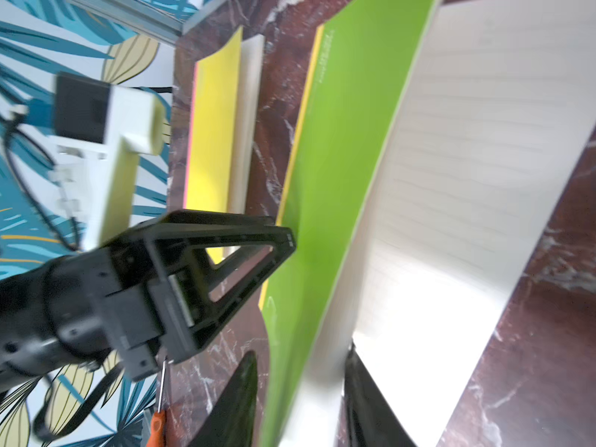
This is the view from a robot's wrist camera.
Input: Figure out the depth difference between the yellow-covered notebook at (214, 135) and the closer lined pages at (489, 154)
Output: 0.176 meters
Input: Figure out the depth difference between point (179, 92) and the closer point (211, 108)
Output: 0.108 meters
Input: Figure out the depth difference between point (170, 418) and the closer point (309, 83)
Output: 0.258 meters
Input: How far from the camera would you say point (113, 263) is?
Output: 0.122 meters
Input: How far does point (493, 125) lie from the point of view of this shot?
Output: 0.108 meters
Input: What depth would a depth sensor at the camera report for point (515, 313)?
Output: 0.103 meters
